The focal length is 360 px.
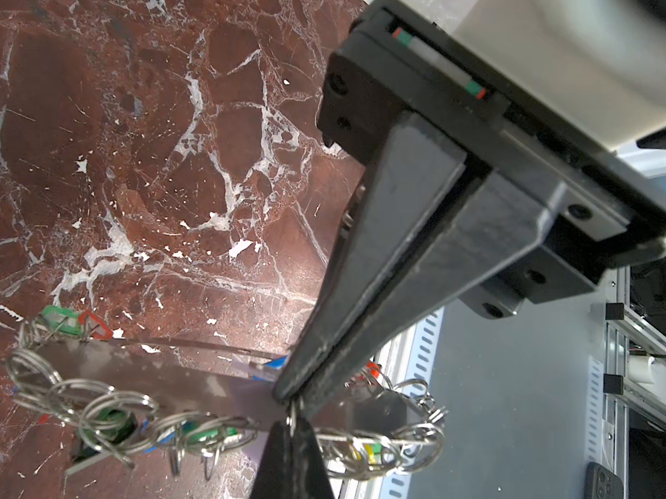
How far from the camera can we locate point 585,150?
3.97 inches

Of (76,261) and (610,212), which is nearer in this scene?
(610,212)

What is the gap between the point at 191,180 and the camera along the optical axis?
13.51 inches

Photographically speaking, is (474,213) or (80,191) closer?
(474,213)

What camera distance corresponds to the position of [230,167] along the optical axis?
368 millimetres

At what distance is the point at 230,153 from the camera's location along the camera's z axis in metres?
0.370

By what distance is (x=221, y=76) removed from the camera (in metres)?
0.379

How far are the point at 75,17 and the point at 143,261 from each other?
0.745ft

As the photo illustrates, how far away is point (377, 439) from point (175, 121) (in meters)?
0.337

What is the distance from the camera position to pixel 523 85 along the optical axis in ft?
0.331

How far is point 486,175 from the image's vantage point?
0.316 ft

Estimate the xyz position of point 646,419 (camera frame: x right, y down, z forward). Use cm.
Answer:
(57.0, 29.1, 73.8)

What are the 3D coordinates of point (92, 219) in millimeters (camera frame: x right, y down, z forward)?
(-212, -25, 290)

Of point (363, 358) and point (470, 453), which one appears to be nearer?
point (363, 358)

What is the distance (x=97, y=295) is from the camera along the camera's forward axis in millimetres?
284

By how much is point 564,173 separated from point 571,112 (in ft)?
0.048

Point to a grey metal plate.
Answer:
(172, 379)

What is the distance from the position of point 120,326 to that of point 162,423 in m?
0.237
